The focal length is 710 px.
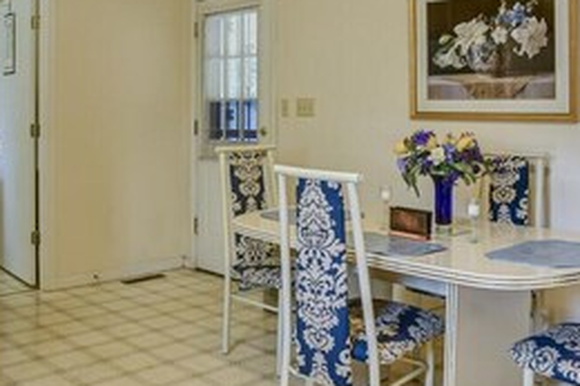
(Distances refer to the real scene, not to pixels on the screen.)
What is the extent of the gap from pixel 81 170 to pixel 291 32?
67.6 inches

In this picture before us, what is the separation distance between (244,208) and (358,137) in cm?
87

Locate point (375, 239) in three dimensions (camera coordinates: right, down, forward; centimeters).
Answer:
(32, 17, 273)

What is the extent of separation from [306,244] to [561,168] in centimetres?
152

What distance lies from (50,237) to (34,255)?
20cm

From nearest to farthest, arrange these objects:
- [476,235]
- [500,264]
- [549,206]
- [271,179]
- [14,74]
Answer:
[500,264] → [476,235] → [549,206] → [271,179] → [14,74]

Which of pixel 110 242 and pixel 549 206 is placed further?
pixel 110 242

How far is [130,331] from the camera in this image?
401cm

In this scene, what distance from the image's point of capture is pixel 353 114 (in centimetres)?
425

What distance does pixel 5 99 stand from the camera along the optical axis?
512 cm

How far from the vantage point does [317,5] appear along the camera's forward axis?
4.37 metres

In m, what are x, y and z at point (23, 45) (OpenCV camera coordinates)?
(-1.85, -1.02, 4.80)

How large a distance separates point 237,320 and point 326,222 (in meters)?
1.98

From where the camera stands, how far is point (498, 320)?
8.84 feet

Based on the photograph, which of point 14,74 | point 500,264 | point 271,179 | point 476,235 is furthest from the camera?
point 14,74

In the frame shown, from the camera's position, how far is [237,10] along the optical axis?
4.92 meters

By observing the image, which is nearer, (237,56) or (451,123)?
(451,123)

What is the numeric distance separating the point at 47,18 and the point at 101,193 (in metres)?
1.25

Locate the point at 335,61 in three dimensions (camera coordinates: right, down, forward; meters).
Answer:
(0.28, -0.81, 4.31)

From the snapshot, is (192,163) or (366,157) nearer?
(366,157)

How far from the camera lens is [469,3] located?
142 inches

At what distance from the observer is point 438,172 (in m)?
2.76

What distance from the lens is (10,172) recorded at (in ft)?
16.8
